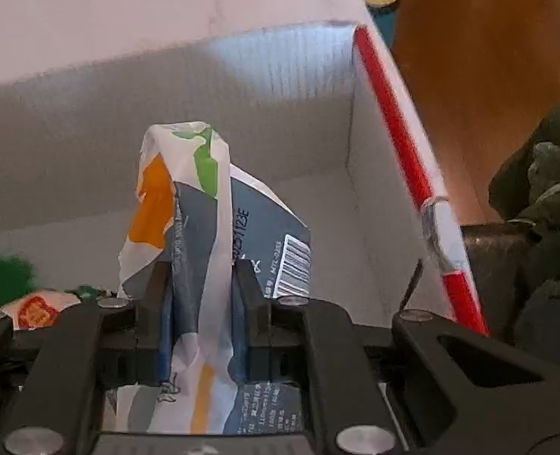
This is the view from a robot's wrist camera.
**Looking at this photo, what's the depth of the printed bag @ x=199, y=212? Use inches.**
5.5 inches

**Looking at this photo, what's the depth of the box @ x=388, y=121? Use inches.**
8.5 inches

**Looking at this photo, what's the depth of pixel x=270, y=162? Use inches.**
12.1 inches

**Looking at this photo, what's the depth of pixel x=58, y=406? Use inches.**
2.4 inches

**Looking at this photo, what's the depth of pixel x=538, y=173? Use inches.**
27.6 inches

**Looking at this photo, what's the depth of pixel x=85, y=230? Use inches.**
12.3 inches

